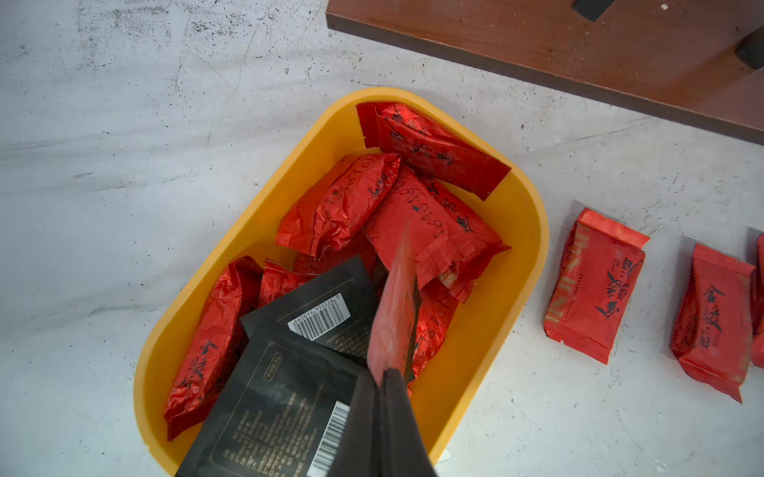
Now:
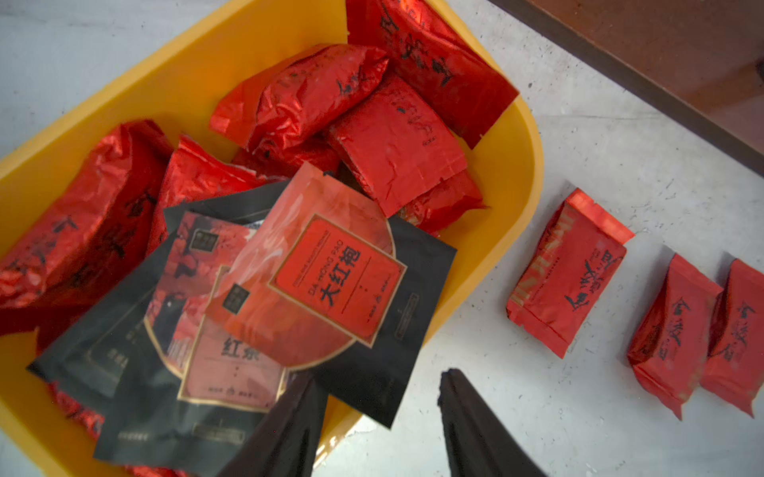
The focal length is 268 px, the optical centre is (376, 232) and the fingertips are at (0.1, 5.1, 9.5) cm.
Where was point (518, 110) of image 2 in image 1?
[515, 175]
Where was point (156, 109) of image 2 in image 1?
[248, 242]
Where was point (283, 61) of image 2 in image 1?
[323, 178]
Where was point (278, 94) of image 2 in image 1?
[328, 210]
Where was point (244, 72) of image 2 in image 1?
[296, 194]
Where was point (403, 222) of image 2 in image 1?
[441, 283]
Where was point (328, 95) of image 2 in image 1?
[364, 200]
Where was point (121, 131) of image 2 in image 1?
[229, 269]
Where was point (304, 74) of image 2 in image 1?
[343, 189]
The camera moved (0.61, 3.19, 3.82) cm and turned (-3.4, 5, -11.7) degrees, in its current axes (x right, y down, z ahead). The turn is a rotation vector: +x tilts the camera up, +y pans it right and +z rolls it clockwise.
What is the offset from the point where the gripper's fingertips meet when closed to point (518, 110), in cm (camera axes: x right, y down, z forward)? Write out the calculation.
Same point in image 1: (515, 175)
Lens distortion: small
Without the rotation = (515, 175) rotated by (3.4, -5, 11.7) degrees = (498, 187)
Shift in y = 187 - 110 = 77 px
Pixels from centre = 187 - 232 = -45 px
Depth = (focal length * move down - pixels from centre * move ahead) / shift = (268 * 3.19 - (-45) * 3.82) / 77 = (854.92 - (-171.9)) / 77 = 1026.82 / 77 = 13.3 cm
Right of the camera: about 7.0 cm
Down from the camera: about -5.7 cm
Offset = (right, down, depth) - fingertips = (7.0, -5.7, 13.3) - (0.1, 5.1, 9.5) = (6.9, -10.8, 3.8) cm
Between the fingers? no
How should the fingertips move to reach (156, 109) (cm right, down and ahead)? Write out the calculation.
Same point in image 1: (248, 242)
Lens distortion: small, but non-square pixels can throw off triangulation
Depth by eye: about 12.2 cm
Right of the camera: about -10.0 cm
Down from the camera: about -5.3 cm
Offset = (right, down, depth) - fingertips = (-10.0, -5.3, 12.2) - (0.1, 5.1, 9.5) = (-10.1, -10.4, 2.7) cm
Between the fingers? no
